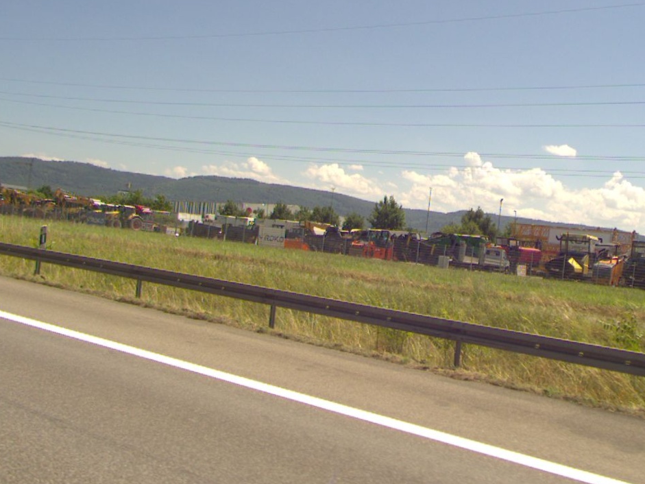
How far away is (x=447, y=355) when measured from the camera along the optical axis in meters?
12.4

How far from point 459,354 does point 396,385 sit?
469 cm

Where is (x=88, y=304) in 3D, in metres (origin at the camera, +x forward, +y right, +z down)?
(13.70, -4.41, 1.18)

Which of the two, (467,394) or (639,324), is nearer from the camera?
(467,394)

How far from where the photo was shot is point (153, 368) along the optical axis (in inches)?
315

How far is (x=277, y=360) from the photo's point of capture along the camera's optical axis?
9452mm

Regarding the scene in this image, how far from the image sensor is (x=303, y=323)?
15922 mm

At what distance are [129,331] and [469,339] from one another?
5.16 metres

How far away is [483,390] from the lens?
875 centimetres

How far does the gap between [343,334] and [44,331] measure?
6548mm

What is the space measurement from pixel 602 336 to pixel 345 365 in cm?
594

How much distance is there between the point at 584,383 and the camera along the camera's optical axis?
1106cm

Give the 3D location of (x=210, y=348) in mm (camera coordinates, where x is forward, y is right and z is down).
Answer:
(9920, -1553, 1469)

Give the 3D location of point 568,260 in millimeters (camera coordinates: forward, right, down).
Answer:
(52239, 19798, 1398)

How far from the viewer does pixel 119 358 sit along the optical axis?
850 centimetres

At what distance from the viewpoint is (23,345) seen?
8569 millimetres

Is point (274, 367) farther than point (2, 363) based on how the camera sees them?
Yes

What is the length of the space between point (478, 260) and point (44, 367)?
5107 cm

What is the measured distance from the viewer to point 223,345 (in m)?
10.3

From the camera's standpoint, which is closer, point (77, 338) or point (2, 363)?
point (2, 363)

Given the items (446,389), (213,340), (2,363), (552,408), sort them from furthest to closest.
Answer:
(213,340) > (446,389) > (552,408) > (2,363)

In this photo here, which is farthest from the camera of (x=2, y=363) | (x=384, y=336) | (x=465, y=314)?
(x=384, y=336)

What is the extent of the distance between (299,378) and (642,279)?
4769cm
